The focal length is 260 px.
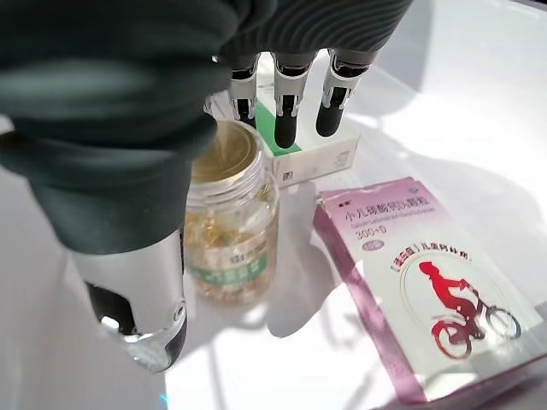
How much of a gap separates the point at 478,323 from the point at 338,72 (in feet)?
0.480

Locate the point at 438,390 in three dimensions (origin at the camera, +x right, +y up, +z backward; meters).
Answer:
(0.079, -0.086, -0.121)

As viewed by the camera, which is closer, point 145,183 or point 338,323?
point 145,183

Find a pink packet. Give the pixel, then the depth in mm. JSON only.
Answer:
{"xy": [419, 282], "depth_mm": 151}

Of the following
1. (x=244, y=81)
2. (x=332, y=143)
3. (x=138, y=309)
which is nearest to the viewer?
(x=138, y=309)

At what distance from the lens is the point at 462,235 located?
0.168m

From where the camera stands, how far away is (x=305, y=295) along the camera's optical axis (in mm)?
177

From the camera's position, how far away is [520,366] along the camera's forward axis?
5.04 inches

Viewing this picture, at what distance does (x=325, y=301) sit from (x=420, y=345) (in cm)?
5.8

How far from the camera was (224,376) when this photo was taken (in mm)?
153

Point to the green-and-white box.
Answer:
(311, 153)

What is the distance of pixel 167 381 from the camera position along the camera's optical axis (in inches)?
6.04

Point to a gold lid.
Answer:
(226,154)

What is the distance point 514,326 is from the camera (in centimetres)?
13.7

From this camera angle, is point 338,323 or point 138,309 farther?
point 338,323

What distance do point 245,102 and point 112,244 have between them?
97mm

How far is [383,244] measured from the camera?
166 mm

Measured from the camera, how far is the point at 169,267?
2.88 inches

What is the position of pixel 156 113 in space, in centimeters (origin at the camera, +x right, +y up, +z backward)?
(-2.1, 1.7, -4.9)

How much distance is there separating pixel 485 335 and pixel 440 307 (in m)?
0.023
